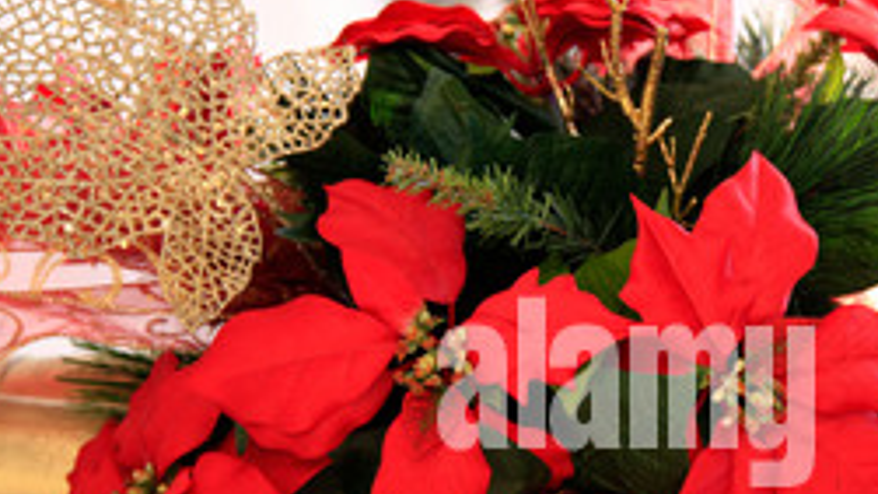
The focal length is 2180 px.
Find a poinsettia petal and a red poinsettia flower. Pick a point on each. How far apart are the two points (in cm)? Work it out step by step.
Poinsettia petal: at (299, 373), depth ≈ 102.8 cm
Red poinsettia flower: at (774, 390), depth ≈ 100.5 cm
Offset across the image ≈ 22.3 cm
Depth offset = 102.8 - 100.5 = 2.3 cm
Straight-line distance = √(offset across the image² + depth offset²) = √(22.3² + 2.3²) = 22.4 cm
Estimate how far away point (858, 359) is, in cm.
99.1
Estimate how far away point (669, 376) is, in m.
0.995
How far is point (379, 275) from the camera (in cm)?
103.6
